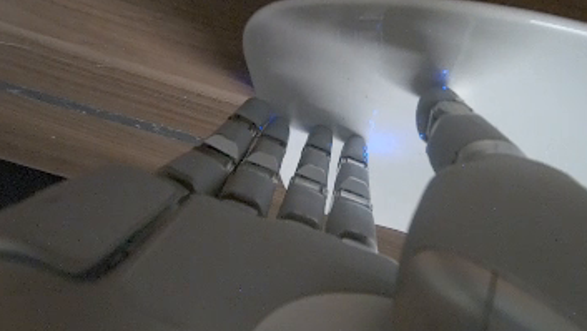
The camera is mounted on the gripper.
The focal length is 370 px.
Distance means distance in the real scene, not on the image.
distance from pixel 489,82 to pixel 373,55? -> About 4 centimetres apart.
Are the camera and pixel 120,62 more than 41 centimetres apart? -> No
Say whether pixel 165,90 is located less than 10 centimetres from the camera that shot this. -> No
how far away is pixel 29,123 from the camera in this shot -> Around 26 centimetres.
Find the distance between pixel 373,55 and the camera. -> It's about 12 centimetres away.
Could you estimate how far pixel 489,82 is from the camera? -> Looks like 11 centimetres.
